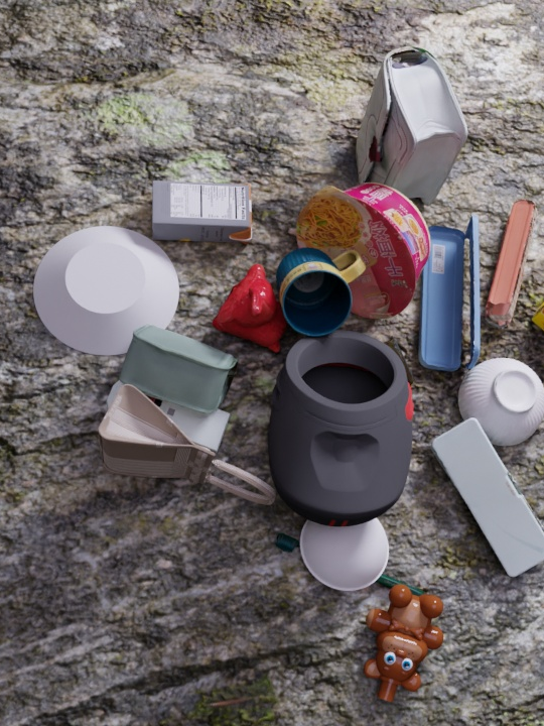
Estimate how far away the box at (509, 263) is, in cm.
128.4
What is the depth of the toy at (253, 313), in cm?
113.0
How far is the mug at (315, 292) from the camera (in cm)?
112.5
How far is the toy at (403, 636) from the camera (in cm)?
107.1
